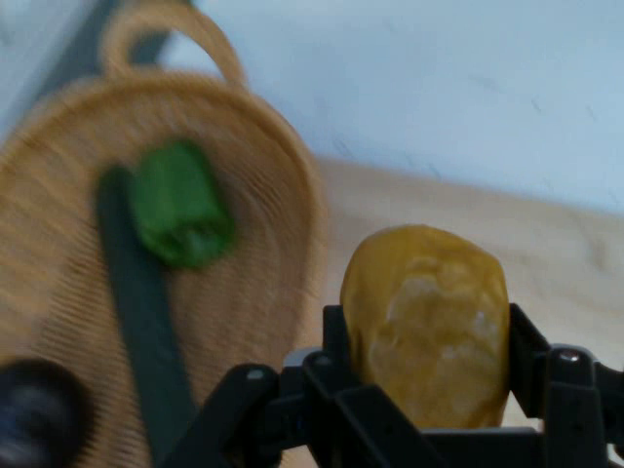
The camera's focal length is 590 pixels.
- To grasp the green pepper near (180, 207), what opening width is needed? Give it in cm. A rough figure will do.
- Around 6 centimeters, I'd say.
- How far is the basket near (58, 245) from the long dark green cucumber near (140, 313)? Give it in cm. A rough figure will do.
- Straight line: 12 centimeters.
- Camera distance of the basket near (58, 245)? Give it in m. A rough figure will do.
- Maybe 0.48 meters.
